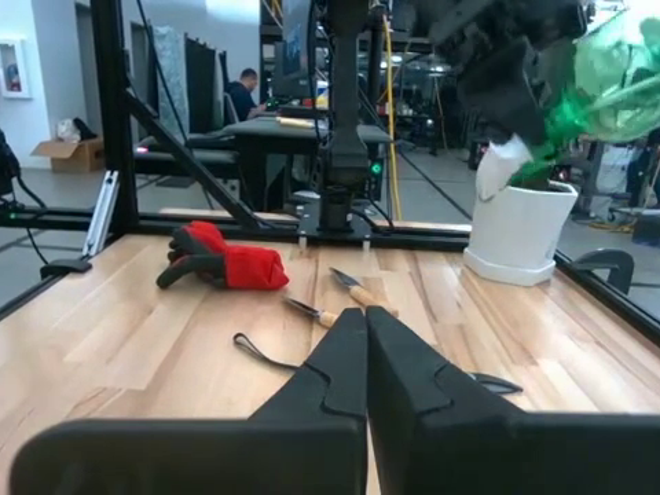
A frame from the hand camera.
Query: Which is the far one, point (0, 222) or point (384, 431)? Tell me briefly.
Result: Point (0, 222).
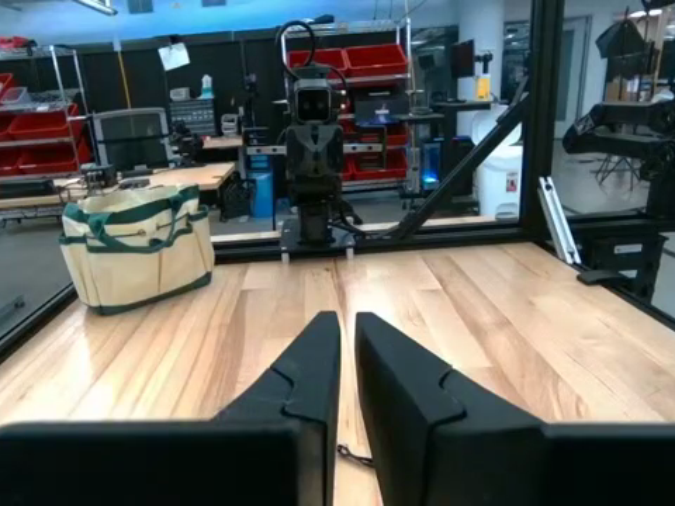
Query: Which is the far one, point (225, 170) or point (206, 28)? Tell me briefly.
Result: Point (206, 28).
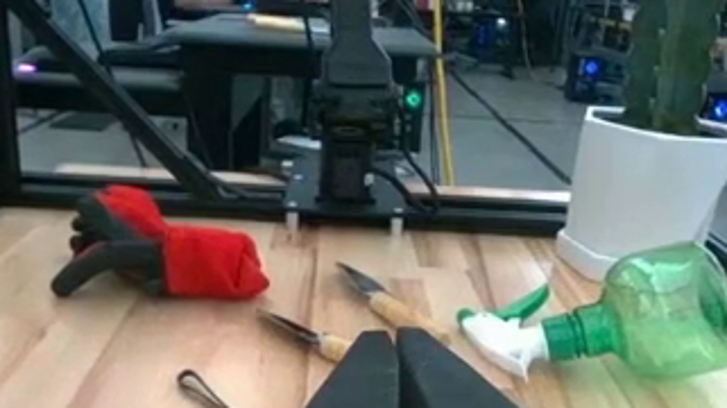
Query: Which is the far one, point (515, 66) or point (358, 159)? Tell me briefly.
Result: Point (515, 66).
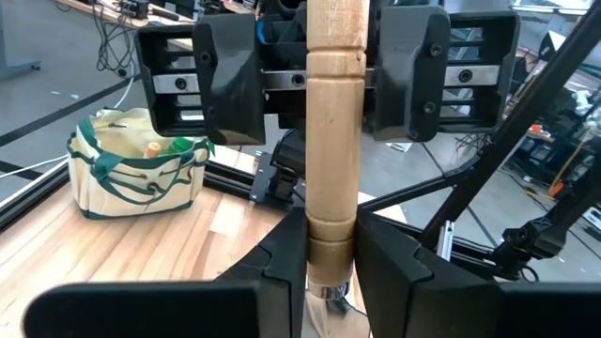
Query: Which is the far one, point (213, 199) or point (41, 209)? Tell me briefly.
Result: Point (213, 199).
